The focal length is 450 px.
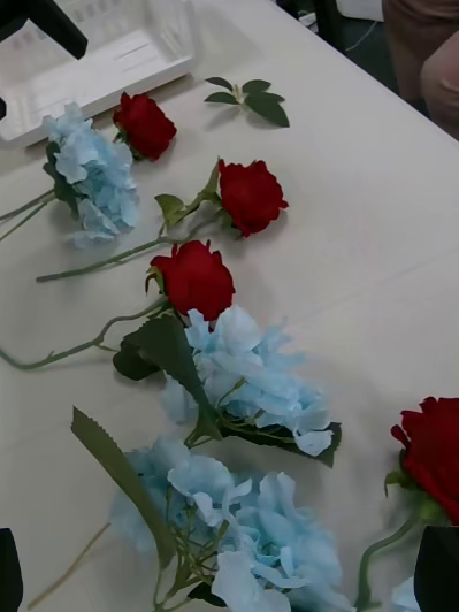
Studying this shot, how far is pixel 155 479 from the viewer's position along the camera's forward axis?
0.926 feet

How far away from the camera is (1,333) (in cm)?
51.1

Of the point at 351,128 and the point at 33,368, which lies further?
the point at 351,128

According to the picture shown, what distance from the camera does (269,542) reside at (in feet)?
0.890

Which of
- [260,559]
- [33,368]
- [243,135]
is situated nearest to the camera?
[260,559]

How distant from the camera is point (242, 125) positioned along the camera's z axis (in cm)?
64.2

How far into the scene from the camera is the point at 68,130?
18.78 inches

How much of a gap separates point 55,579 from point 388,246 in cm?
42.6

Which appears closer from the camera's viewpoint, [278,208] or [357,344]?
[357,344]

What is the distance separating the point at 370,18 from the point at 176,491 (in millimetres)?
2448

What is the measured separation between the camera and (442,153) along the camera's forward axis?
528 mm

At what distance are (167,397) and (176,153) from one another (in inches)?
14.73

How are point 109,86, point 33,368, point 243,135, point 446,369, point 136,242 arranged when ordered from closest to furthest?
point 446,369, point 33,368, point 136,242, point 243,135, point 109,86

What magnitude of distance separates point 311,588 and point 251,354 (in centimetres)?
14.2

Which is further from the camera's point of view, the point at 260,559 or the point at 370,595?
the point at 370,595

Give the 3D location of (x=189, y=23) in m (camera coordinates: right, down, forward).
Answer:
(-0.061, -0.426, 0.685)

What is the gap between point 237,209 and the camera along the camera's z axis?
48.7 centimetres

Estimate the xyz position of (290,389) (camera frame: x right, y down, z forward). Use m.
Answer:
(0.041, 0.056, 0.305)

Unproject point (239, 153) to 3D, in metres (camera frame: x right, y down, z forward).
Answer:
(0.013, -0.203, 0.608)

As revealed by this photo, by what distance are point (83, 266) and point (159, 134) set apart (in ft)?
0.710

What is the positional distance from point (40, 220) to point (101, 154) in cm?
17.1

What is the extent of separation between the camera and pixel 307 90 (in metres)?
0.658

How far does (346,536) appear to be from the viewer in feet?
1.065
